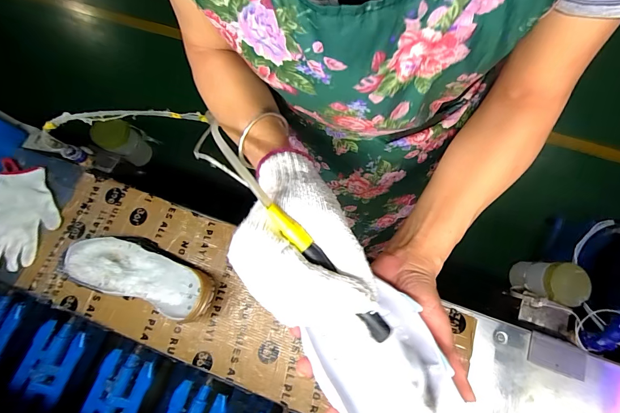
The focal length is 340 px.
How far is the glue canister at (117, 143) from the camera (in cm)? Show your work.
Edge pixels: (92, 124), (152, 155)
Physical span: about 16.1 cm
Span in the image = sqrt((152 - 92)^2 + (155 - 124)^2) = 68 px
Depth = focal length * physical span / span in the image = 340 * 16.1 / 68 = 80.5 cm
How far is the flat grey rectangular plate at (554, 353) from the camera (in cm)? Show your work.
Edge pixels: (529, 345), (586, 367)
Physical span: about 9.7 cm
Span in the image = sqrt((586 - 529)^2 + (367 - 345)^2) = 61 px
Depth = focal length * physical span / span in the image = 340 * 9.7 / 61 = 54.1 cm
